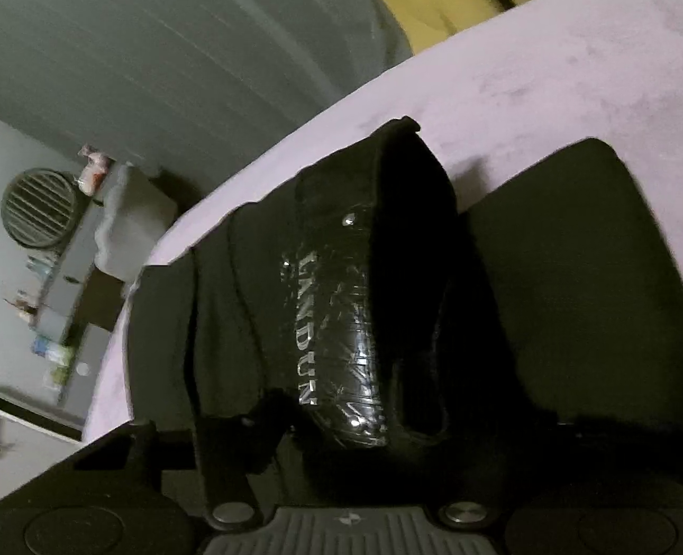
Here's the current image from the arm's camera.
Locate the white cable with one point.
no white cable in view
For this image, is the spot at (x=525, y=25) less than 60 cm away from the camera?
yes
Distance of the spot at (x=454, y=76) relative to the spot at (x=106, y=235) (centimetres)? Round it.
155 cm
